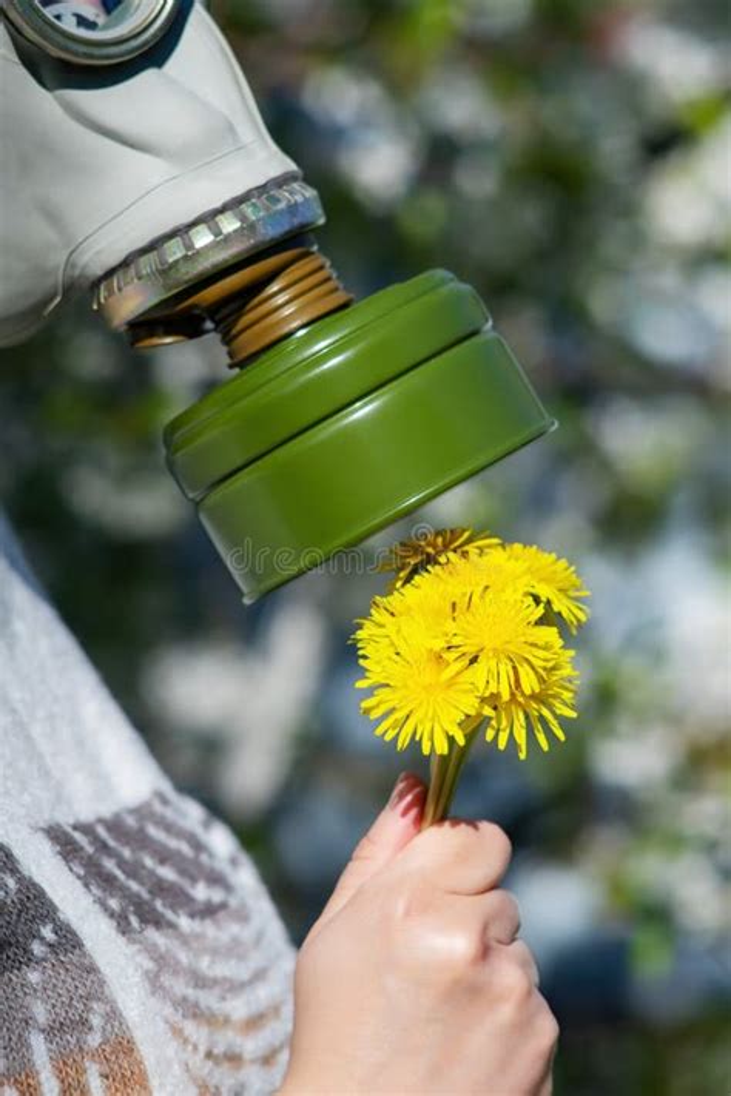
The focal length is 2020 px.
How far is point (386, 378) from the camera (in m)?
0.619
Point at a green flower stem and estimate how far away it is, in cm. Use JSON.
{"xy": [448, 776], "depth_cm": 62.4}
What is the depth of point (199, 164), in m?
0.633
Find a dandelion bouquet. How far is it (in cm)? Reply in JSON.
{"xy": [471, 649], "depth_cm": 59.1}
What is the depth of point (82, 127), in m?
0.633
